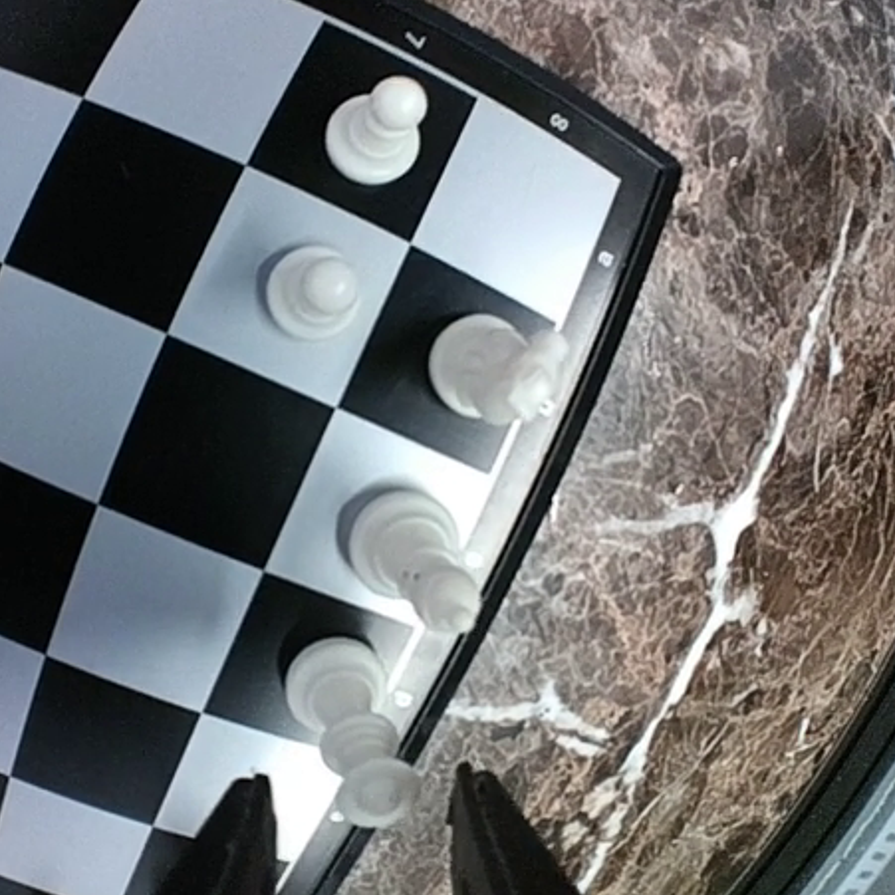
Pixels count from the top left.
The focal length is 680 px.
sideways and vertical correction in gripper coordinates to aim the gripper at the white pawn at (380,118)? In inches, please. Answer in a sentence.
The in-plane displacement from the gripper axis to the white pawn at (380,118) amounts to 0.1 in right and 3.7 in up.

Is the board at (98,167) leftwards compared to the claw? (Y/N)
Y

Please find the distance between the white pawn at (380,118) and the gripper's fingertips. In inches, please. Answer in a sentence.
The white pawn at (380,118) is located 4.0 in from the end effector's fingertips.

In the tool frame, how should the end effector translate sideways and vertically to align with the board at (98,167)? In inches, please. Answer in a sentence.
Aligning the claw with the board at (98,167) in the gripper's frame takes 1.8 in left and 3.4 in up.

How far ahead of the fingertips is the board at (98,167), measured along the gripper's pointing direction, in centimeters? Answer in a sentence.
The remaining forward travel before the fingers are even with the board at (98,167) is 5.1 cm.

